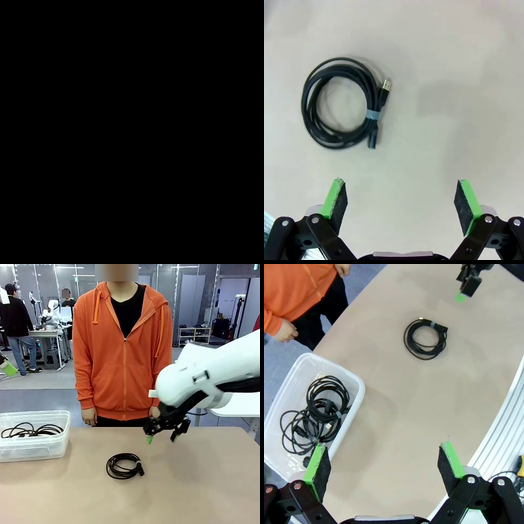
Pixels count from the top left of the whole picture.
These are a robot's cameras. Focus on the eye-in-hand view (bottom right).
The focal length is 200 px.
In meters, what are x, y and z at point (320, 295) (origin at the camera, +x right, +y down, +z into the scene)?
(-0.307, -0.417, 0.717)

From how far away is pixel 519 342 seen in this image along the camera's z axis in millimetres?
572

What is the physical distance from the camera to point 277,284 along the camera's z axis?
1.687ft

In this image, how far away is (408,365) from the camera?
58.0cm

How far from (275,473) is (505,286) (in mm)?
2068

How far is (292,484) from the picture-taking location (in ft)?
0.294

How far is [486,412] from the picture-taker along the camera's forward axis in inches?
21.33

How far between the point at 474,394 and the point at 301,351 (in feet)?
5.054

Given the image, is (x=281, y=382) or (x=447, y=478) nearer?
(x=447, y=478)

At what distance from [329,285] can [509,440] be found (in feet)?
3.212

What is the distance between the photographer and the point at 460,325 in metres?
0.593

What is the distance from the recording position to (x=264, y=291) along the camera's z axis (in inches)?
19.67

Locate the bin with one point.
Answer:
(357,386)

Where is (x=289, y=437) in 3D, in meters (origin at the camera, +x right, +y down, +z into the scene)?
(-0.324, 0.136, 0.543)

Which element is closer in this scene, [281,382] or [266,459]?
[266,459]

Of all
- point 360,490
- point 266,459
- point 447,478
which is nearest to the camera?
point 447,478

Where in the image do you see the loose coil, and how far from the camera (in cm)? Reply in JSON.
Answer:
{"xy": [408, 340], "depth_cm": 57.9}

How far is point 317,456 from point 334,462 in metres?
0.472

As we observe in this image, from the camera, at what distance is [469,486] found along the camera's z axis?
0.091 metres
